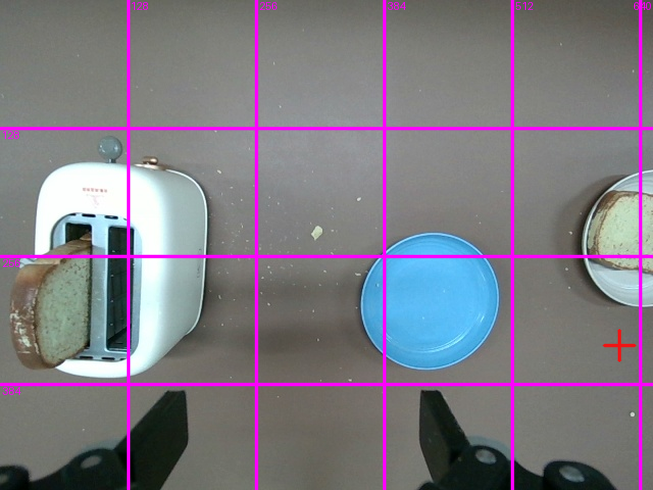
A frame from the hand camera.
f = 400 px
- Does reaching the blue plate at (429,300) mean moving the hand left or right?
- Right
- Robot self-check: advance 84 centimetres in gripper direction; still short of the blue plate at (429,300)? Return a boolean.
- False
